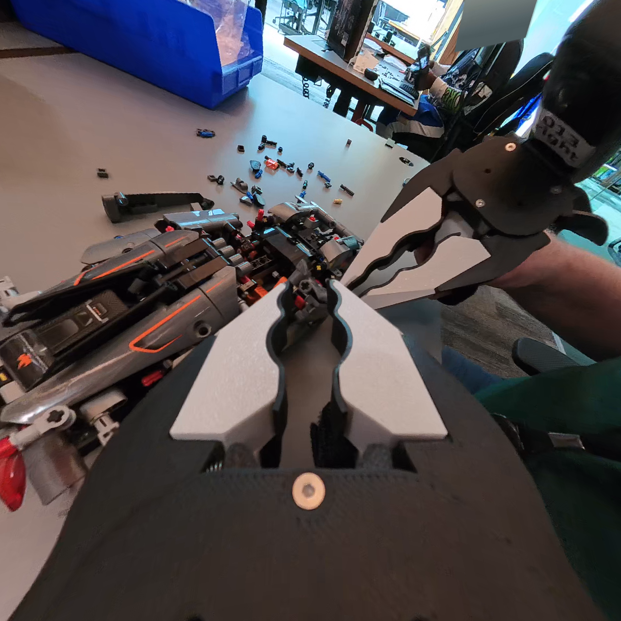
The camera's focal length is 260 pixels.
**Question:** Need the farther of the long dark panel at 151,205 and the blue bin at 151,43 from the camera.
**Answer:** blue bin

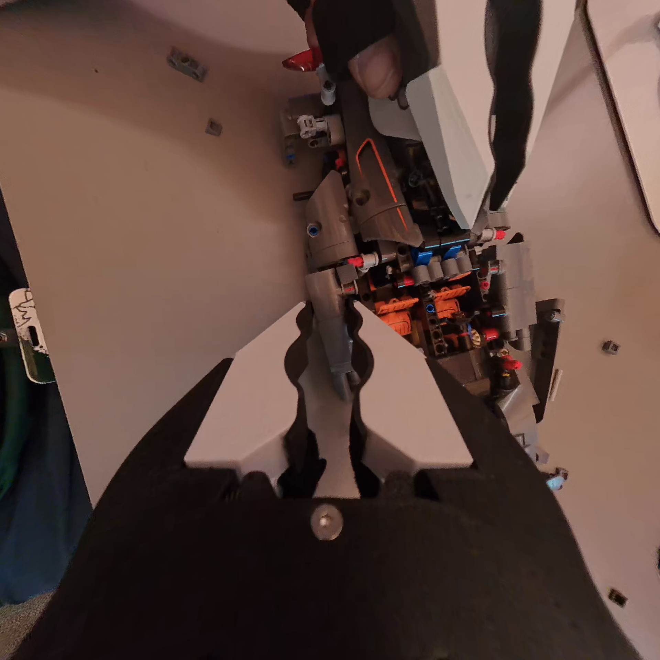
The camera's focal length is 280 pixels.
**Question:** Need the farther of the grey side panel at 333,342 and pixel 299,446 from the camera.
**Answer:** grey side panel at 333,342

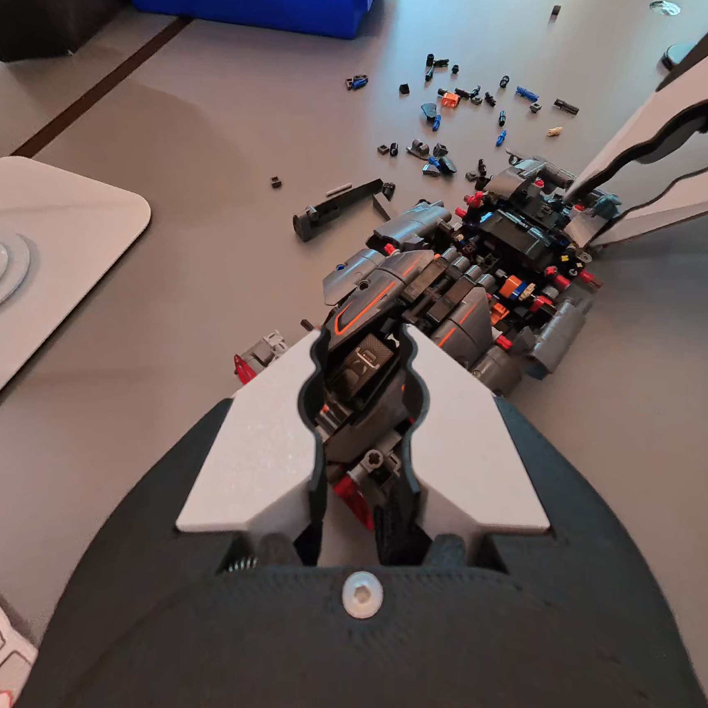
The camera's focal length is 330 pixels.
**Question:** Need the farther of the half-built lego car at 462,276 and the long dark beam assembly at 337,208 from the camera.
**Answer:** long dark beam assembly

